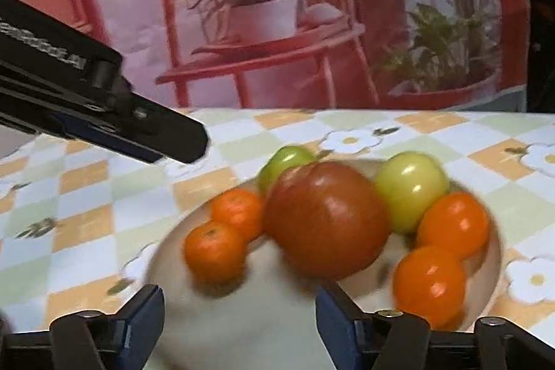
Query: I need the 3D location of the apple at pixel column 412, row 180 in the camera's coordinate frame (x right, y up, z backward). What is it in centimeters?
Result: (9.5, 0.1, -24.8)
